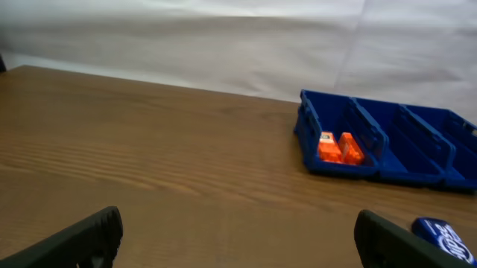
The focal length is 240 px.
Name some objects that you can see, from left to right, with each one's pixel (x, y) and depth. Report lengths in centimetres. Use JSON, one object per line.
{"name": "blue plastic bin", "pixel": [317, 112], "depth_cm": 46.8}
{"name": "orange box", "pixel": [329, 150], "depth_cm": 38.7}
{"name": "orange box", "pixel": [352, 154], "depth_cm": 36.8}
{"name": "blue plastic bin", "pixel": [417, 153], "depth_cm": 39.7}
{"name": "blue can", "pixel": [438, 232], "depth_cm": 27.6}
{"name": "blue plastic bin", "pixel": [461, 173], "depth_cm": 41.2}

